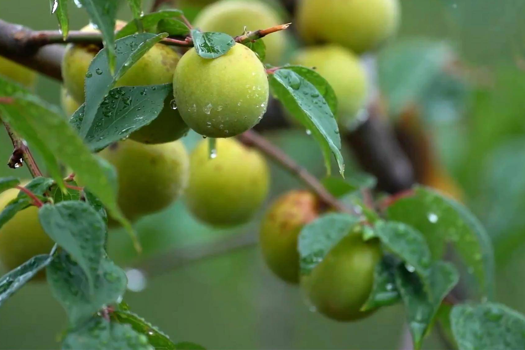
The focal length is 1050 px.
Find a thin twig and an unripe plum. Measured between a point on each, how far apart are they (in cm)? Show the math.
Thin twig: pixel (292, 168), depth ≈ 42.4 cm
Unripe plum: pixel (348, 8), depth ≈ 47.0 cm
Difference across the image ≈ 7.6 cm
Depth difference = 47.0 - 42.4 = 4.6 cm
Distance = √(difference across the image² + depth difference²) = √(7.6² + 4.6²) = 8.9 cm
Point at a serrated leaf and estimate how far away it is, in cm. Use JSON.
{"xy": [448, 231], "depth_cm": 38.4}
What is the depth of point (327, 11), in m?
0.474
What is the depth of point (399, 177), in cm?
55.1
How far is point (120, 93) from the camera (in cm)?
30.7
